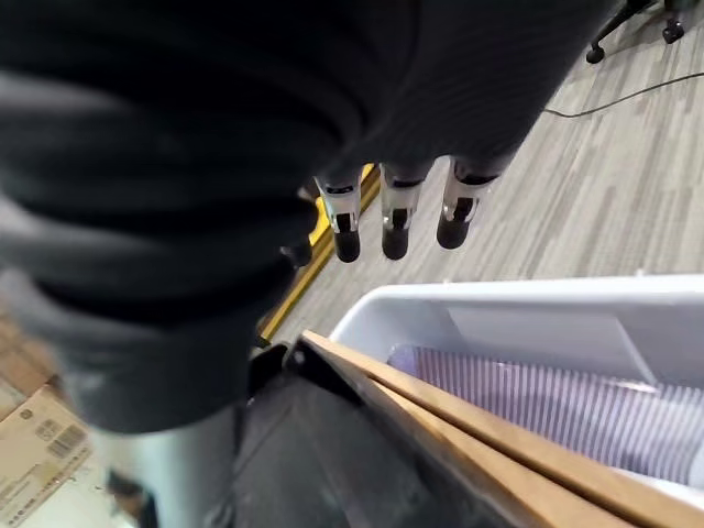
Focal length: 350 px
camera depth of the spot at pixel (579, 201): 0.98 m
camera depth of the spot at pixel (617, 100): 1.12 m
spatial distance the spot at pixel (579, 201) to the spot at pixel (242, 231): 1.18 m
